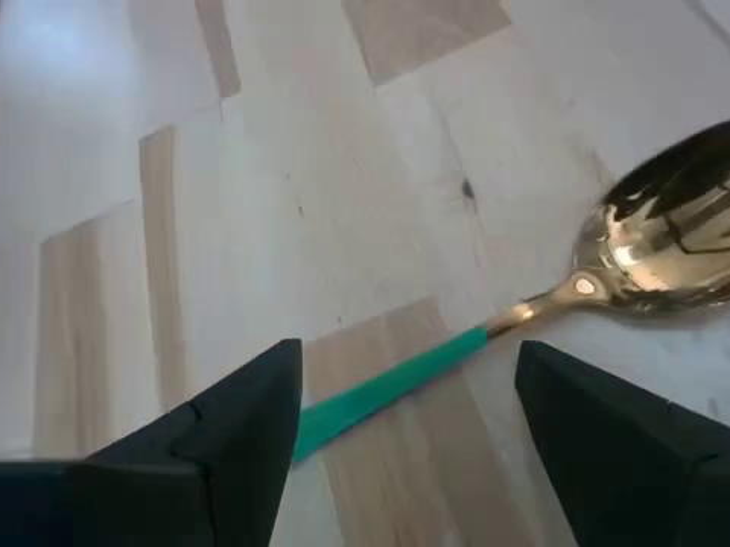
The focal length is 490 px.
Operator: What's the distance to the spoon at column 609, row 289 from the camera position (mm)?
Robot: Close to 104 mm.
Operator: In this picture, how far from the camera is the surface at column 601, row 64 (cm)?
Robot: I'd say 13 cm.
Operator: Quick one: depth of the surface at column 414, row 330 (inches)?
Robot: Estimated at 5 in.
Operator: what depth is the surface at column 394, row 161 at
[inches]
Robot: Somewhere near 6 in.
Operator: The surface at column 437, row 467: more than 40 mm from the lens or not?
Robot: yes
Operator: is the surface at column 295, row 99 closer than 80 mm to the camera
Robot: no
